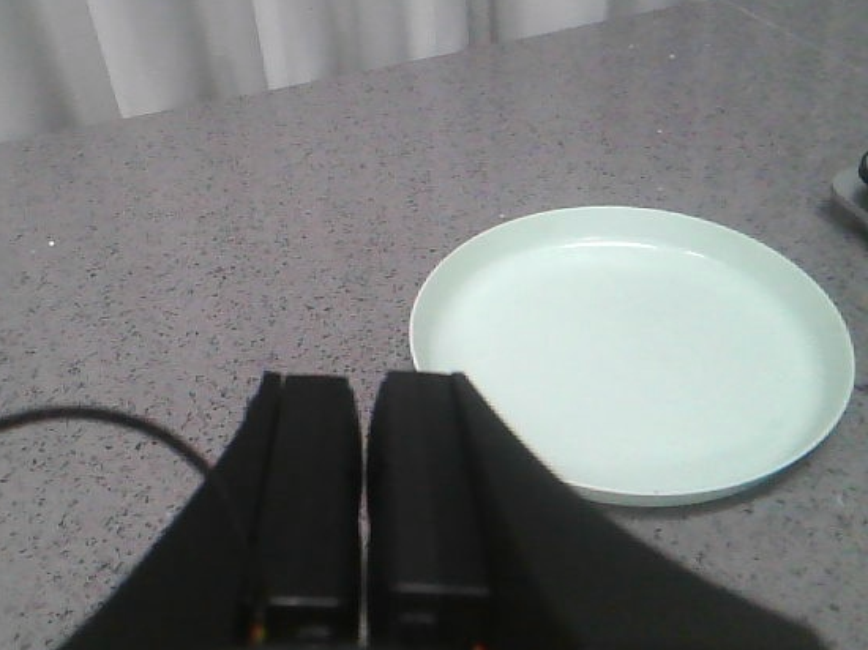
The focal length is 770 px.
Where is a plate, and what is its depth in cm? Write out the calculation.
Position in the image: (655, 351)
Edge pixels: (491, 228), (794, 461)
Size in the image = sqrt((794 - 491)^2 + (461 - 228)^2) = 382 px
Physical size ≈ 17.8 cm
Distance from the camera = focal length * physical size / size in the image = 770 * 17.8 / 382 = 35.9 cm
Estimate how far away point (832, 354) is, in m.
0.321
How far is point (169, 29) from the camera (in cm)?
63.4
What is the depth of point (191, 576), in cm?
7.2
